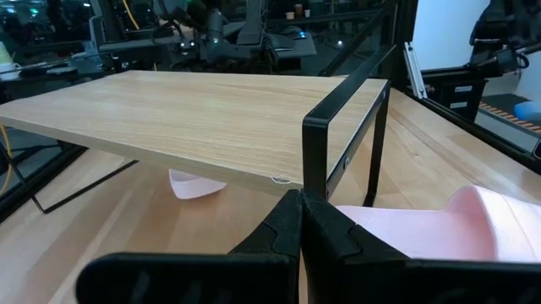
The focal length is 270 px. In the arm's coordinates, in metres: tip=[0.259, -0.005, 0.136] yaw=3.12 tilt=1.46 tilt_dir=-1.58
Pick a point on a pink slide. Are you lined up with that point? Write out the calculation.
Pink slide: pixel (485, 228)
Spot straight below the gripper: below the picture
Error right in the picture ≈ 0.149 m
Error up in the picture ≈ 0.075 m
Picture right, in the arm's axes = (cos(yaw), sin(yaw)) = (cos(3.12), sin(3.12)) = (-1.000, 0.022)
Picture up, in the arm's axes = (-sin(yaw), cos(yaw)) = (-0.022, -1.000)
Move = error right × picture right + error up × picture up = 0.149 × (-1.000, 0.022) + 0.075 × (-0.022, -1.000) = (-0.151, -0.072) m
New position = tip + move = (0.259, -0.005) + (-0.151, -0.072) = (0.108, -0.077) m
Distance to move = √((-0.151)² + (-0.072)²) = 0.167 m
Lined up (within 0.02 m)? 0.167 ≥ 0.02, so no
